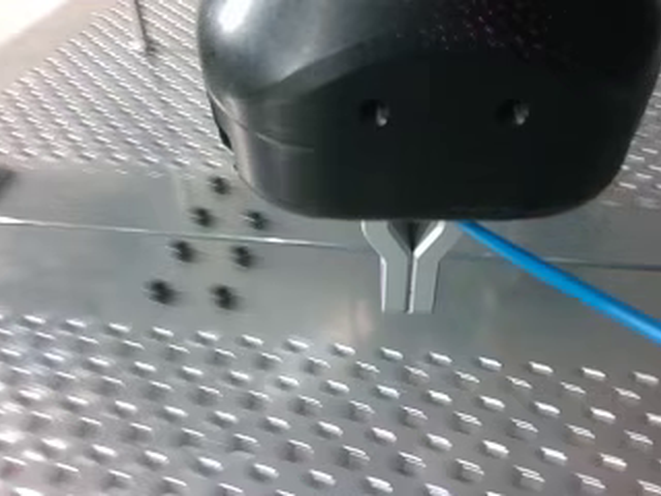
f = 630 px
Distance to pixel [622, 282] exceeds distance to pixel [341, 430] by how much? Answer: 5.2 centimeters
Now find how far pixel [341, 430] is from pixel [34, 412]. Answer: 12.0 centimeters
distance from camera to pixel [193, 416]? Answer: 24.2 centimeters
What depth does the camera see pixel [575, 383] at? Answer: 24.1 centimeters
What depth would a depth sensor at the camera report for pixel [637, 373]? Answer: 24.3 centimeters
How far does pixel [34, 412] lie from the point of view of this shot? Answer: 24.8 centimeters
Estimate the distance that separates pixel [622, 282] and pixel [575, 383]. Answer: 6.9 centimeters
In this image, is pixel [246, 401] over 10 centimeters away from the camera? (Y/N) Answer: Y
